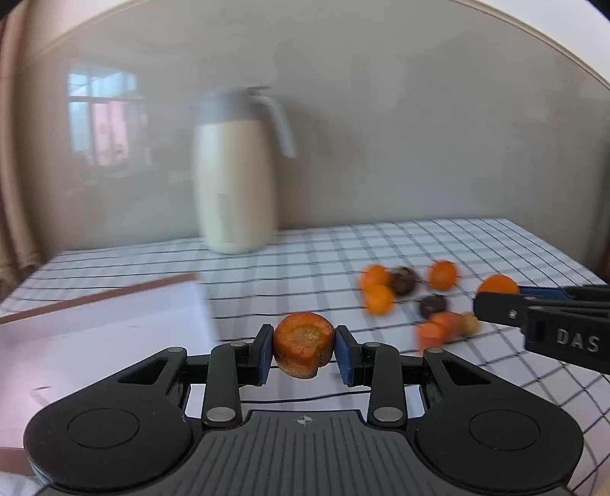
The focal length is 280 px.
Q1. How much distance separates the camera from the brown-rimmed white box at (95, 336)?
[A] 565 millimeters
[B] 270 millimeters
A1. [B] 270 millimeters

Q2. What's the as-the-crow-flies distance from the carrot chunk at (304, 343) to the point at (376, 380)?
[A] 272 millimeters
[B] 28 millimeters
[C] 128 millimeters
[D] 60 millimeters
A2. [D] 60 millimeters

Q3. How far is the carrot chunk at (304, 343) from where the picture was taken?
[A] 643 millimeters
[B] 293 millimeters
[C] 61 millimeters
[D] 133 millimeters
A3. [D] 133 millimeters

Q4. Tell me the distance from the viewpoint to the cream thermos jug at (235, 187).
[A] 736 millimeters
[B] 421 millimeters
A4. [B] 421 millimeters

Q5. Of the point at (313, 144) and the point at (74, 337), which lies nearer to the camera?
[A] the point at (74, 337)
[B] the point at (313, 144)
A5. [A] the point at (74, 337)

